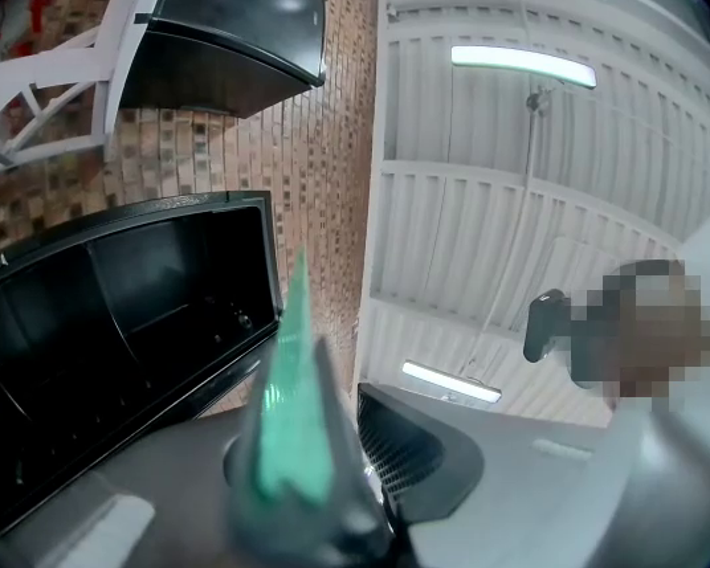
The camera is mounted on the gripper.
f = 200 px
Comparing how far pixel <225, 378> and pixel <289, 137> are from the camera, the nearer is pixel <225, 378>.
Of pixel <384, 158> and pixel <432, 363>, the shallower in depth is pixel <384, 158>.
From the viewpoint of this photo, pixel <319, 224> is 122 cm away.
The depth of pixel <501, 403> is 224 cm.
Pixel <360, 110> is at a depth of 124 cm.
